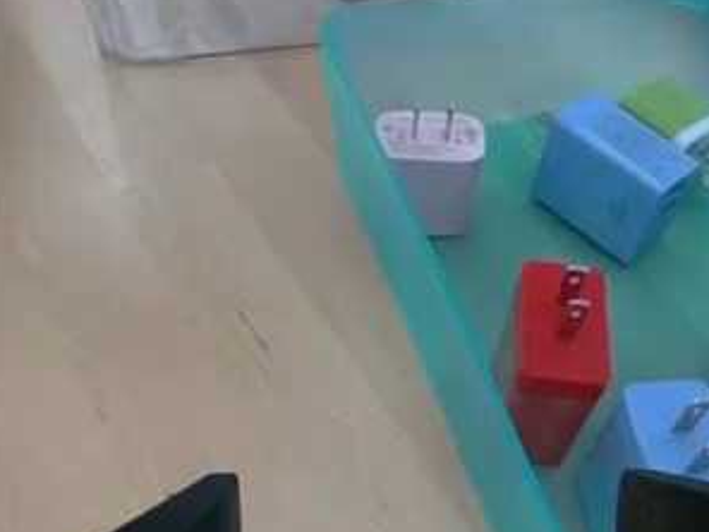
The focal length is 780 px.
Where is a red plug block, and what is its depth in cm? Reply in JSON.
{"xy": [552, 367], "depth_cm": 23.6}
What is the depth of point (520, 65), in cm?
35.6
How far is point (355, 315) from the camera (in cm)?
31.4
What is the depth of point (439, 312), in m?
0.27
